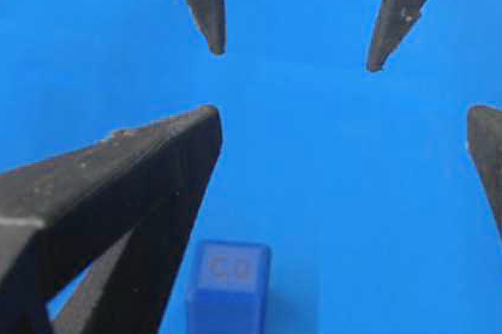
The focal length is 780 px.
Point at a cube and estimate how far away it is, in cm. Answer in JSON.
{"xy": [229, 279], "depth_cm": 39.3}
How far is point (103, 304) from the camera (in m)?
0.12
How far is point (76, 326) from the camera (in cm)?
11.7
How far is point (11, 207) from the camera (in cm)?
9.2
